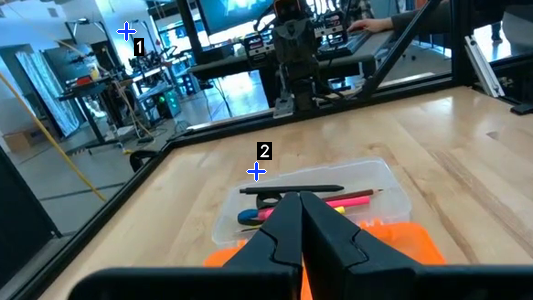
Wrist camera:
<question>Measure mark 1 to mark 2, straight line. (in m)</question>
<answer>5.08 metres</answer>
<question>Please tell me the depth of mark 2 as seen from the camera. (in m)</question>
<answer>0.54 metres</answer>
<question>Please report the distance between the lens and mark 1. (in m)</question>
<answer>4.69 metres</answer>
